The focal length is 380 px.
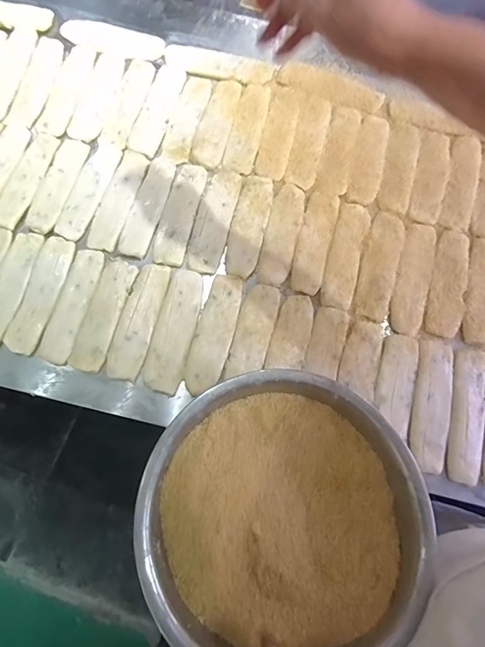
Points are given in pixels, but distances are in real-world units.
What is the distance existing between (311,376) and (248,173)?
15.04 inches

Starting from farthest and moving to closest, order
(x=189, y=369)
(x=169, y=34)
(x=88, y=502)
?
(x=88, y=502) → (x=169, y=34) → (x=189, y=369)

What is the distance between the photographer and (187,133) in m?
0.673

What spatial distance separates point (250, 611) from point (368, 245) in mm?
539

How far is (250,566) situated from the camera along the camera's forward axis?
43.8 centimetres

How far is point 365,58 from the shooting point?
0.956ft

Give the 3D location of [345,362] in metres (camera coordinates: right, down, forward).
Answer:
(0.160, 0.061, 0.585)

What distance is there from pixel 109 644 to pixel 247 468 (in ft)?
3.245

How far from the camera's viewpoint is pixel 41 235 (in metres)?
0.614

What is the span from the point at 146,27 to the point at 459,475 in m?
0.956

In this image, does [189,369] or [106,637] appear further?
[106,637]

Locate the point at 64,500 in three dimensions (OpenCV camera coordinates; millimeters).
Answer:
(-602, 598, 1279)

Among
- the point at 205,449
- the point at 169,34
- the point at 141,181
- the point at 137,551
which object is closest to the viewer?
the point at 137,551

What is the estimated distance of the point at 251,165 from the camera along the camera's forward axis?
667 millimetres

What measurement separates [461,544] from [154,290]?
1.764 ft

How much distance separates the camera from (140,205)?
2.084ft

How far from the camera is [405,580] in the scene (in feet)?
1.402

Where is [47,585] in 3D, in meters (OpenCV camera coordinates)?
(-0.613, 0.824, 1.191)

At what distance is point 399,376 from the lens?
58.5 cm

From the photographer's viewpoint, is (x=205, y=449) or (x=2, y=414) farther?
(x=2, y=414)

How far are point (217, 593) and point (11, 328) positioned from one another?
1.522 ft

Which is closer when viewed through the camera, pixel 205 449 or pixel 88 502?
pixel 205 449

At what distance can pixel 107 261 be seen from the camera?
606 millimetres
